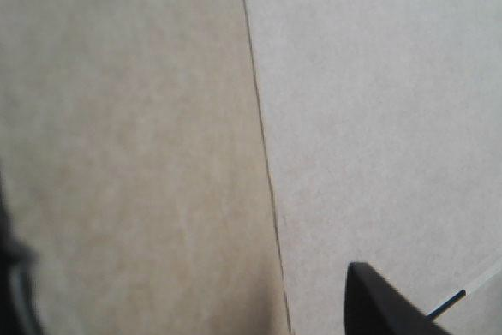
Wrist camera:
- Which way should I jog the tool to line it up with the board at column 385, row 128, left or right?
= right
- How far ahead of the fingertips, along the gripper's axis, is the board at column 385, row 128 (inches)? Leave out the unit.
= 2.5
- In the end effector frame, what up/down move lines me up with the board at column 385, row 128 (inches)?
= 1.3 up
